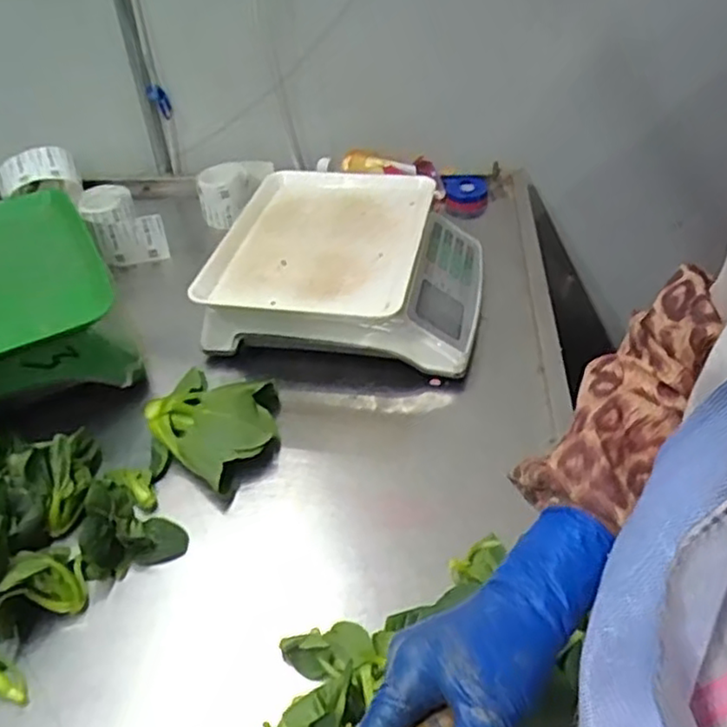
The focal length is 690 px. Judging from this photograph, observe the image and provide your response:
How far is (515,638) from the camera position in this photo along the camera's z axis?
0.318 meters

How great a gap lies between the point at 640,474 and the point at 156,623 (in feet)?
1.184

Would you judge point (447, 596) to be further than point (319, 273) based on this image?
No

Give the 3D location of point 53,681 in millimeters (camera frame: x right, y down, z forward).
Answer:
(-219, 225, 485)

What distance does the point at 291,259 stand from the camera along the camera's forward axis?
28.18 inches

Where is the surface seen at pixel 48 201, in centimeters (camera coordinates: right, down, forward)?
(-34.5, -17.7, 75.2)

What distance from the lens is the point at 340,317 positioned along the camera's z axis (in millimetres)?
652

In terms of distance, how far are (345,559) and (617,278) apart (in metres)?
0.702

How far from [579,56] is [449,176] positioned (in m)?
0.235

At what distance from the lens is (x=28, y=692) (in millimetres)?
477

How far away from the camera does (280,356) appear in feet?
2.385

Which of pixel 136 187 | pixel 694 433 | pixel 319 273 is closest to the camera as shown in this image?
pixel 694 433

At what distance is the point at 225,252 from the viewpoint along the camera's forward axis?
2.335 ft

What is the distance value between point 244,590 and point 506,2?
0.863 metres

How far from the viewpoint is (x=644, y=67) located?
0.951m

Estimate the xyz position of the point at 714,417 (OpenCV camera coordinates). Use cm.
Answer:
(13.1, 2.0, 25.7)

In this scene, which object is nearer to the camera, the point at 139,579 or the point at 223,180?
the point at 139,579

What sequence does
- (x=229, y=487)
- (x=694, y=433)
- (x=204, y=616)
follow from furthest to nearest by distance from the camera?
1. (x=229, y=487)
2. (x=204, y=616)
3. (x=694, y=433)

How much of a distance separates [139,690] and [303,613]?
12.3cm

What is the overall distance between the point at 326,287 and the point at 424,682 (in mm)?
424

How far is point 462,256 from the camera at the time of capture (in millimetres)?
778

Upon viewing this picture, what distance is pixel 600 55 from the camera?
936 mm

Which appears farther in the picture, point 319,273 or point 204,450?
point 319,273
